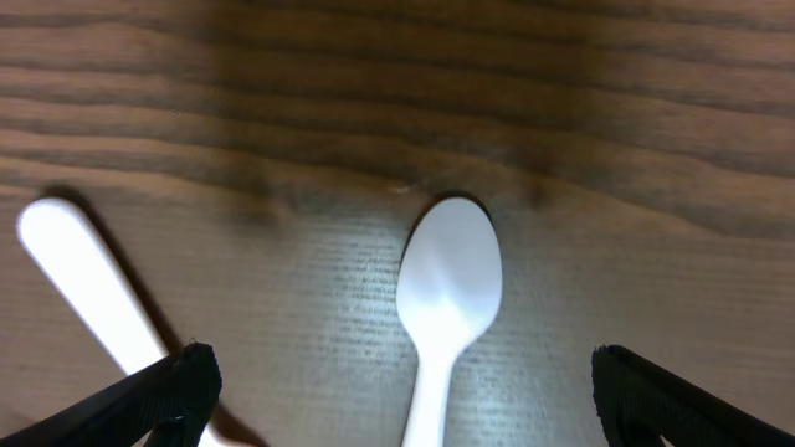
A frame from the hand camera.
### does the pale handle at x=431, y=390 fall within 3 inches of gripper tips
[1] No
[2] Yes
[2]

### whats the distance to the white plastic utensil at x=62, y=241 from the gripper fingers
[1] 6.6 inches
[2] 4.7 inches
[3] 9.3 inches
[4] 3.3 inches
[2]

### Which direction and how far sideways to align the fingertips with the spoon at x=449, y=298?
0.6 inches to the right

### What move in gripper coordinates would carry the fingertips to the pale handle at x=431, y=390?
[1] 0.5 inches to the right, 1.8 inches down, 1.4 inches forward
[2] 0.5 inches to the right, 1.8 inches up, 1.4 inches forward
[1]

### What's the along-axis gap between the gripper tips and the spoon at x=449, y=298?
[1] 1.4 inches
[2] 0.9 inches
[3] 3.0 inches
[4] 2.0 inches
[1]

